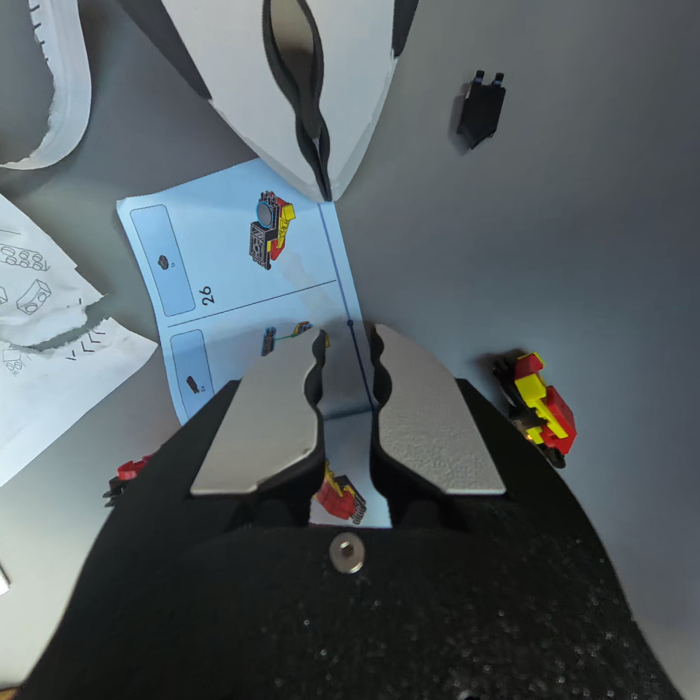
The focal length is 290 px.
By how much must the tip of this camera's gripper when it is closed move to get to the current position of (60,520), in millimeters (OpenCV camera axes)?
(-172, 111, 32)

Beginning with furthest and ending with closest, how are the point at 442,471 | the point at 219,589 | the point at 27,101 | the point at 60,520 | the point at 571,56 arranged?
the point at 60,520, the point at 27,101, the point at 571,56, the point at 442,471, the point at 219,589

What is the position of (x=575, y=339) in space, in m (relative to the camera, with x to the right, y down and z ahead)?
(0.106, -0.005, 0.138)

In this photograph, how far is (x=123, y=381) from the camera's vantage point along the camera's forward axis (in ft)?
0.53

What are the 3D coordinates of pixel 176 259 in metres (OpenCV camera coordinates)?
(-0.089, -0.047, 0.151)

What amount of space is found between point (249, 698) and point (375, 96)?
0.14m

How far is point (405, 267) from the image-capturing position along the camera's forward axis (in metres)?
0.14

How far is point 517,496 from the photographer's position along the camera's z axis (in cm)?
6.2

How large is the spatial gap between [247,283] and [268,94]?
0.258ft

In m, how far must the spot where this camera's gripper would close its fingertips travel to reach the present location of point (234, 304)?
0.06

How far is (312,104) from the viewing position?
13.7 cm

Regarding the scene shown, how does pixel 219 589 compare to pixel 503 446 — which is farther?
pixel 503 446

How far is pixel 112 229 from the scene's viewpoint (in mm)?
152

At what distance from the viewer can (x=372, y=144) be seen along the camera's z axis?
5.38 inches

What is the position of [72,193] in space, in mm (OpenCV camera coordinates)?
(-143, -81, 152)

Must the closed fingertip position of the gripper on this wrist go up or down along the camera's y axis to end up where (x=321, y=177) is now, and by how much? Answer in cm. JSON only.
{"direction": "up", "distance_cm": 6.4}

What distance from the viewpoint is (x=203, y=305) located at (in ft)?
0.50

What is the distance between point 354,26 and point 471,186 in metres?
0.08

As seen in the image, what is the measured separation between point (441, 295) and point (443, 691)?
0.426 feet

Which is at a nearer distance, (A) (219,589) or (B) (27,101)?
(A) (219,589)

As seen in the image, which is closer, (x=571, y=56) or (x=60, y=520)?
(x=571, y=56)

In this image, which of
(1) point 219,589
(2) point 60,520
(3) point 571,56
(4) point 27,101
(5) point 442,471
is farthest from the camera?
(2) point 60,520

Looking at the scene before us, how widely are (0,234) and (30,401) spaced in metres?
0.09

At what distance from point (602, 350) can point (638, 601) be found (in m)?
0.13

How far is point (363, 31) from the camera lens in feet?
0.27

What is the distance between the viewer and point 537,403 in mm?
117

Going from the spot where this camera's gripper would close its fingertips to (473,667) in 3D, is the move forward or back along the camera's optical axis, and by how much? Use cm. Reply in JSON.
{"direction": "back", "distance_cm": 10.5}
